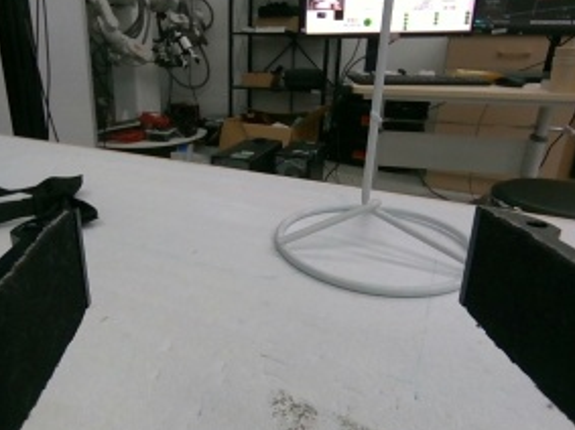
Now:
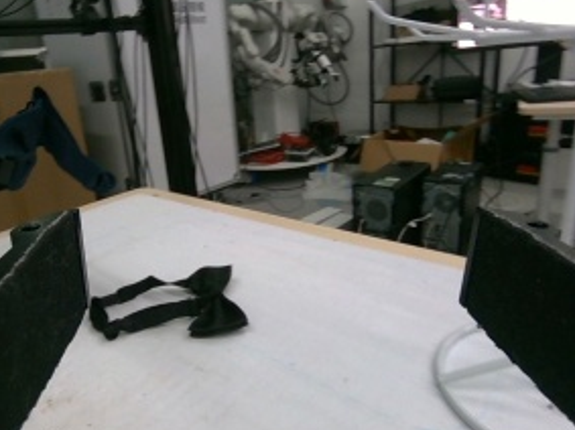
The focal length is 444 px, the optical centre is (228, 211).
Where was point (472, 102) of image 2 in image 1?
[317, 92]
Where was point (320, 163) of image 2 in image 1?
[180, 143]
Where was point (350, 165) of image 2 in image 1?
[210, 147]
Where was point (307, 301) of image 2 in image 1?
[160, 203]
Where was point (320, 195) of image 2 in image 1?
hidden
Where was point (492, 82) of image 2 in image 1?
[334, 76]
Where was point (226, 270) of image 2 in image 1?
[76, 179]
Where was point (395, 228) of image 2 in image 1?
hidden
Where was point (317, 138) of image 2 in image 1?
[179, 120]
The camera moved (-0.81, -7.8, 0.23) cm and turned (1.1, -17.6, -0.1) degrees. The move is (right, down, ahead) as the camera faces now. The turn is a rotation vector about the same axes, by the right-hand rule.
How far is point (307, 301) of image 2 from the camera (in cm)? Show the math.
Match in image 1: (160, 203)
Lens distortion: small
Corrected for the turn = (160, 203) rotated by (-1.1, 17.6, 0.1) degrees = (297, 212)
Shift in y = 212 - 301 = -89 px
Pixels from centre = 212 - 211 = 1 px
Depth = (focal length * move down - pixels from centre * move ahead) / shift = (444 * (-7.8) - 1 * 0.23) / (-89) = (-3463.2 - 0.23) / (-89) = -3463.43 / (-89) = 38.9 cm
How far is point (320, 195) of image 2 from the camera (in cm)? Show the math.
Match in image 1: hidden, so can't triangulate
Estimated depth: about 270.0 cm
